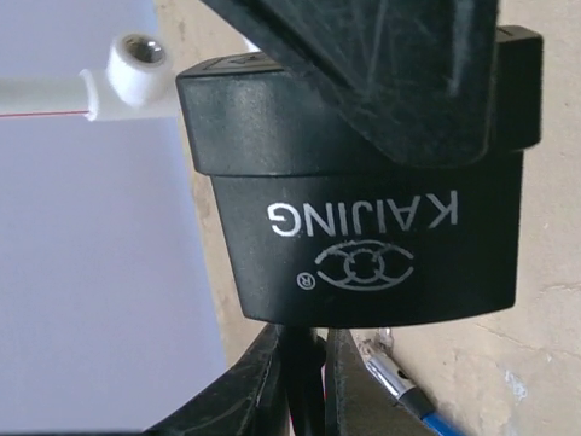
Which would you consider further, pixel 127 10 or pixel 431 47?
pixel 127 10

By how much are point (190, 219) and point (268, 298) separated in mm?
644

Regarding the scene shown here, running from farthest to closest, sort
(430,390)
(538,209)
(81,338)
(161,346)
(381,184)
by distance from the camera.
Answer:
1. (161,346)
2. (81,338)
3. (430,390)
4. (538,209)
5. (381,184)

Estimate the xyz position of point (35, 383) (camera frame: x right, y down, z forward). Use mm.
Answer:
(-292, 191, 614)

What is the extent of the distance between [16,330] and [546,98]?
594 millimetres

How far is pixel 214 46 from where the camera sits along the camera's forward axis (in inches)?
22.79

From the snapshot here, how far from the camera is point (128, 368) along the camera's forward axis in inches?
26.26

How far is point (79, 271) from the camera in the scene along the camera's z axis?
2.143 ft

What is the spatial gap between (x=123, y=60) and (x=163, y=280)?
0.41 m

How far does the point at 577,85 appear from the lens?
0.26 meters

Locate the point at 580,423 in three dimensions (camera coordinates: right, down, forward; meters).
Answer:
(0.168, 0.119, 0.279)

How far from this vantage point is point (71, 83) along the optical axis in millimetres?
353

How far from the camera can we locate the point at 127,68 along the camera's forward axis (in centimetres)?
34.4

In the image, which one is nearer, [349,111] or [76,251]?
[349,111]

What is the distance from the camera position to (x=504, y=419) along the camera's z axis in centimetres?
32.4

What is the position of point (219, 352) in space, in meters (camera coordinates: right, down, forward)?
(-0.098, 0.186, 0.724)

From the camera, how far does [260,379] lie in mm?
98

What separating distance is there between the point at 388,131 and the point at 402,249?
2.6 cm

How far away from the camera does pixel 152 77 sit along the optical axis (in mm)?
350

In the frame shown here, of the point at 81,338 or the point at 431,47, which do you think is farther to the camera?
the point at 81,338

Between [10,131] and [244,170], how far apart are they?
0.63 meters

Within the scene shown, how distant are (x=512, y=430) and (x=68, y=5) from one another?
0.68 metres

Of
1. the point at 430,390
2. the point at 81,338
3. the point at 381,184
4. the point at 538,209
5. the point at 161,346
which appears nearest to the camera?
the point at 381,184
